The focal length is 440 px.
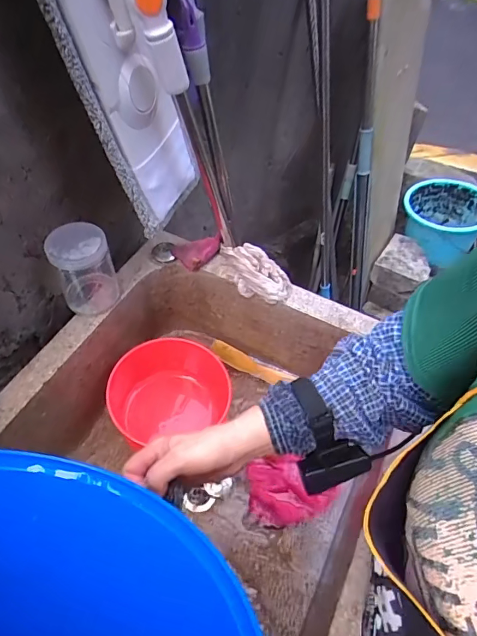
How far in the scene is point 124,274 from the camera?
73.4 cm

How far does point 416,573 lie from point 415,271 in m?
1.429

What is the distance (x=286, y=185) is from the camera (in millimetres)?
1380

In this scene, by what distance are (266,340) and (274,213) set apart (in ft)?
2.416

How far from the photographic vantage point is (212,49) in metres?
0.930

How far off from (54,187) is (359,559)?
0.610 m

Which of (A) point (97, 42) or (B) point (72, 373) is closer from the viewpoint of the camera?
(A) point (97, 42)

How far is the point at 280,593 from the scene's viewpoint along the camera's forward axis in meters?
0.635

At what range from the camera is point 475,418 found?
248mm

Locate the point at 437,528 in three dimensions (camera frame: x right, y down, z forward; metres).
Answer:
(0.112, 0.118, 0.244)

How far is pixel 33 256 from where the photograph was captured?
610 mm

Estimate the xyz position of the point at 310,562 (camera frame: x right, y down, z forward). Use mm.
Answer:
(110, 372, 662)

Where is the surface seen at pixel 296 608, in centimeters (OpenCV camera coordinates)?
(8.3, 41.4, 62.0)

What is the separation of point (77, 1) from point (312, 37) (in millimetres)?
702

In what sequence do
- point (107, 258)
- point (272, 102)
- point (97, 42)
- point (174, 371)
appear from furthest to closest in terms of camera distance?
point (272, 102) > point (174, 371) > point (107, 258) > point (97, 42)

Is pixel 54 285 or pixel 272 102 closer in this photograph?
pixel 54 285

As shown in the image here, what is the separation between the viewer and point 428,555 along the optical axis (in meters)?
0.247

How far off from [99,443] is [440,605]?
0.647 metres

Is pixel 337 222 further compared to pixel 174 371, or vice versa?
pixel 337 222

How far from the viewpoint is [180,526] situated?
278mm

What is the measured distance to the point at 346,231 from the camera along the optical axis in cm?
182.5

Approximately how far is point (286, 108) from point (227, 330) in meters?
0.612

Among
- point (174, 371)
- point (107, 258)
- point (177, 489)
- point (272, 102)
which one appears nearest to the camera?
point (177, 489)
